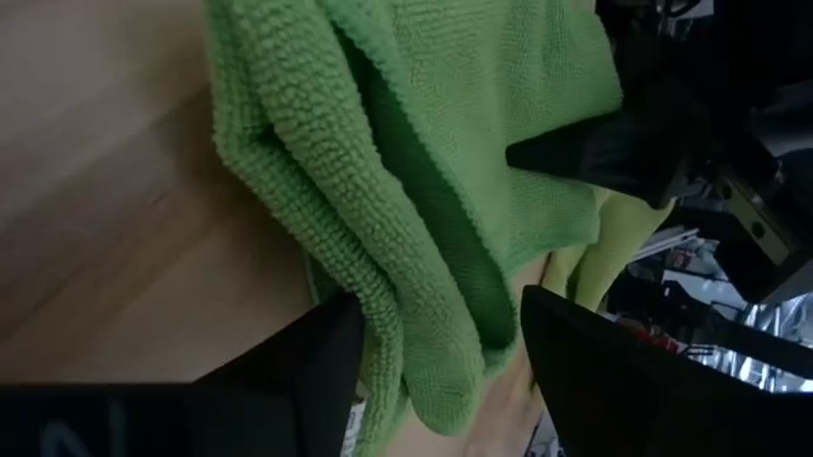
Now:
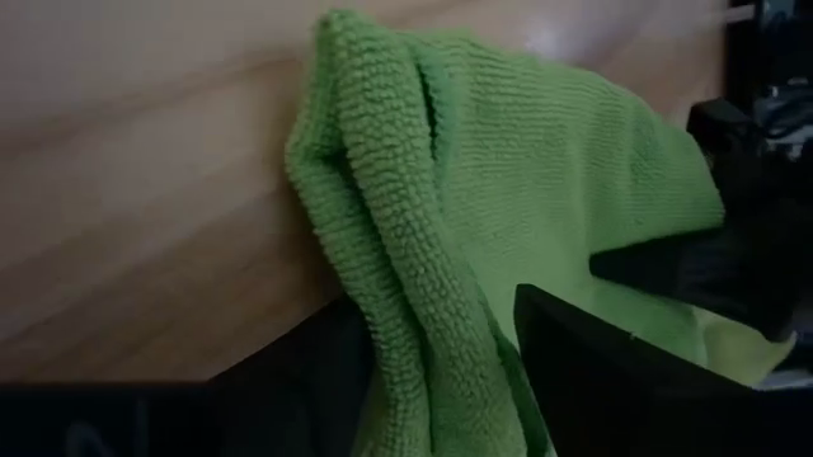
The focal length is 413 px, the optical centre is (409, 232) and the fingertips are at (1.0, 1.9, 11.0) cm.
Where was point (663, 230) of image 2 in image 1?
[570, 118]
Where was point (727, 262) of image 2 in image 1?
[625, 142]
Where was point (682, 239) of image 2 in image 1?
[587, 123]
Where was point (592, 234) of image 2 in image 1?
[507, 129]
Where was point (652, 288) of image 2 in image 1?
[560, 172]
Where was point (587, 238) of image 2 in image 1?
[503, 133]
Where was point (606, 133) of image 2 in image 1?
[518, 26]
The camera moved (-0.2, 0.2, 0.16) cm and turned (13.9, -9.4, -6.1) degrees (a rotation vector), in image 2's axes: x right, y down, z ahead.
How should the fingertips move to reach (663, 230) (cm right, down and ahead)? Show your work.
Same point in image 1: (570, 118)
Lens distortion: small
Without the rotation = (570, 118) rotated by (-13.9, 9.4, 6.1) degrees = (654, 238)
Shift in x = 654 - 663 = -9 px, too small to triangulate
Depth ≈ 17.6 cm
Right of the camera ≈ 11.0 cm
Down from the camera ≈ -0.1 cm
From the fingertips = (right, down, depth) - fingertips = (11.0, -0.1, 17.6) - (1.0, 1.9, 11.0) = (10.0, -2.0, 6.6) cm
Between the fingers? no
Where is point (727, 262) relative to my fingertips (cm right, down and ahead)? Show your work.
Same point in image 1: (625, 142)
Lens distortion: small
Without the rotation = (625, 142) rotated by (-13.9, 9.4, 6.1) degrees = (719, 269)
Shift in x = 719 - 727 = -8 px, too small to triangulate
Depth ≈ 16.9 cm
Right of the camera ≈ 13.2 cm
Down from the camera ≈ 1.2 cm
From the fingertips = (right, down, depth) - fingertips = (13.2, 1.2, 16.9) - (1.0, 1.9, 11.0) = (12.2, -0.7, 5.9) cm
Between the fingers? no
